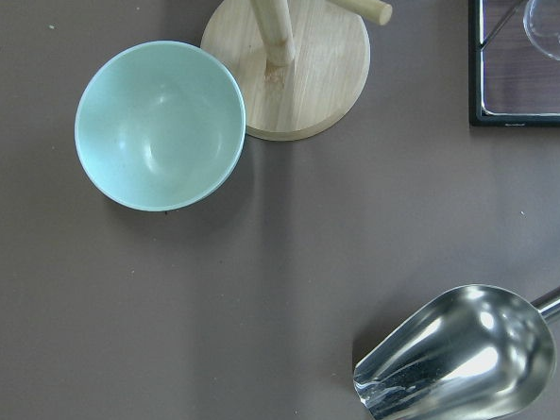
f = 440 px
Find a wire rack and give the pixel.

This image doesn't seem to have a wire rack in it.

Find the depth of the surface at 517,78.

36.2cm.

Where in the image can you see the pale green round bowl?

161,124

